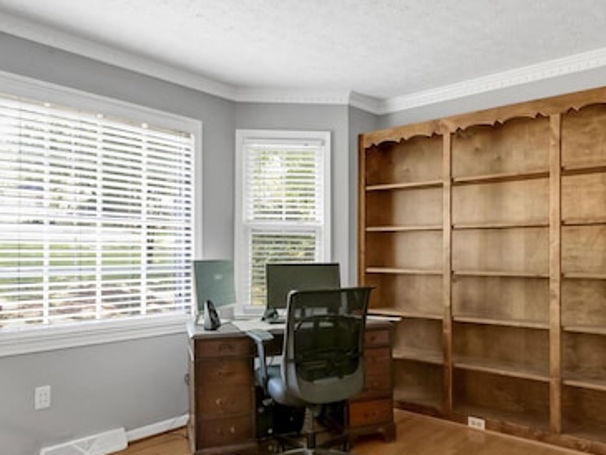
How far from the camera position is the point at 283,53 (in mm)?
3211

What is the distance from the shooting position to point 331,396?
2433 millimetres

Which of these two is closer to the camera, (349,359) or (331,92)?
(349,359)

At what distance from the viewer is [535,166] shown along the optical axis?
325 cm

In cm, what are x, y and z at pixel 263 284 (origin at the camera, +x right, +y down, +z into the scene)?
(-30, 47, 382)

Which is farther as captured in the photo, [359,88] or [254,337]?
[359,88]

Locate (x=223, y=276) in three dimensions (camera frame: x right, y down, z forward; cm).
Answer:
(-53, 35, 334)

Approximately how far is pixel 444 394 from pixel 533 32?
249cm

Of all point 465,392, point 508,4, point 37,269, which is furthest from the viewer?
point 465,392

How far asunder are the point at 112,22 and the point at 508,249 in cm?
295

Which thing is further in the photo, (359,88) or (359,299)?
(359,88)

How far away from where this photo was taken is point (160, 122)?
3.49 m

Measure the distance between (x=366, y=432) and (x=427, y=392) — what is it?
1.00 metres

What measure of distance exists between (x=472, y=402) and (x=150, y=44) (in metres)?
3.39

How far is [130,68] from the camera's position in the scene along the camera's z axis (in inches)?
133

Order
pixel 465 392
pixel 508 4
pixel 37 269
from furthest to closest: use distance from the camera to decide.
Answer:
pixel 465 392 > pixel 37 269 > pixel 508 4

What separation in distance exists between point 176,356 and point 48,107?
1789 mm

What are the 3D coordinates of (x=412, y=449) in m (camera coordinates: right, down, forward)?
(0.71, 1.42, 2.85)

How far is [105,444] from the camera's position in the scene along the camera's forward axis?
2993 mm

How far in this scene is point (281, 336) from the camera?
2.89m

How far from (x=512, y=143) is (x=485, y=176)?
16.6 inches

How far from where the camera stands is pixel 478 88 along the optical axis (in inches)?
140

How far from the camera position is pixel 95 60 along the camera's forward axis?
3224 millimetres
